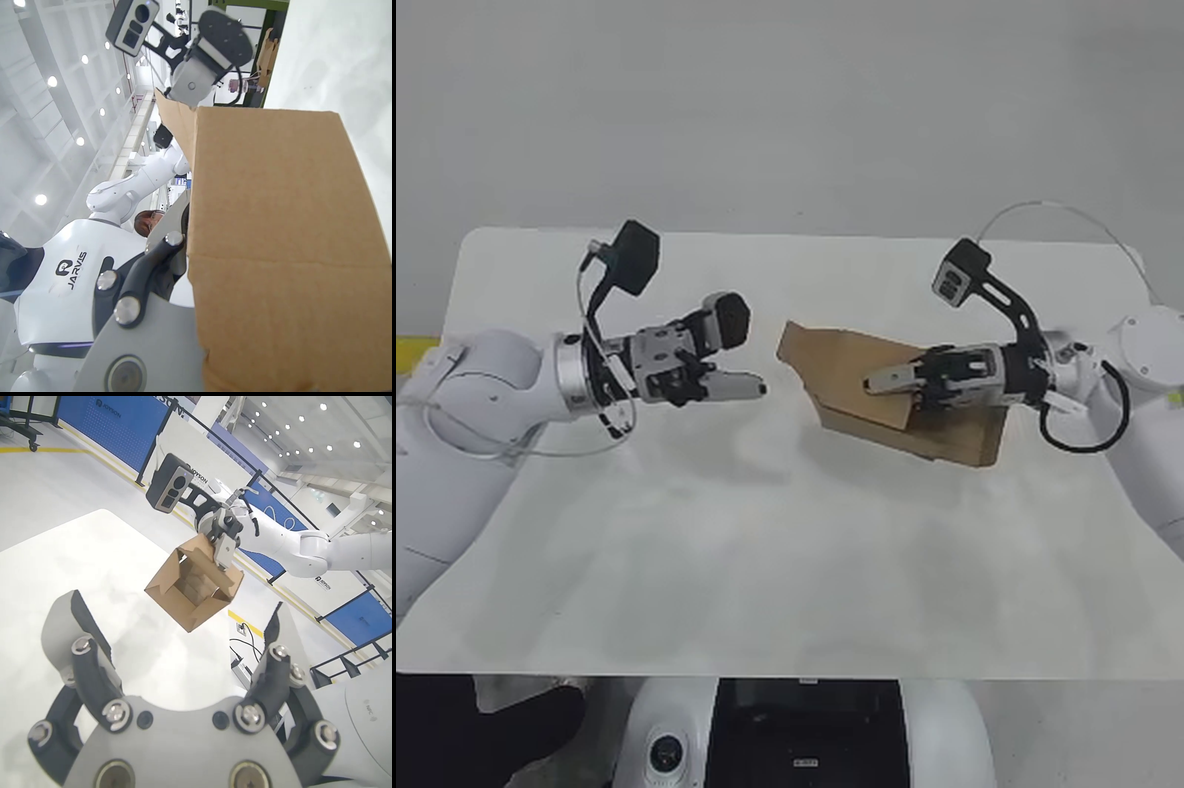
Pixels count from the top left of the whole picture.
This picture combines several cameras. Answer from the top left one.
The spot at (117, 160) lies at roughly 615 cm from the camera.
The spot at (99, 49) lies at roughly 495 cm from the camera.
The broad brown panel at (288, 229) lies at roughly 6 cm from the camera.
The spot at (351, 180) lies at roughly 7 cm from the camera.
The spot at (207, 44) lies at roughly 16 cm from the camera.
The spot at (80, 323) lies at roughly 32 cm from the camera.
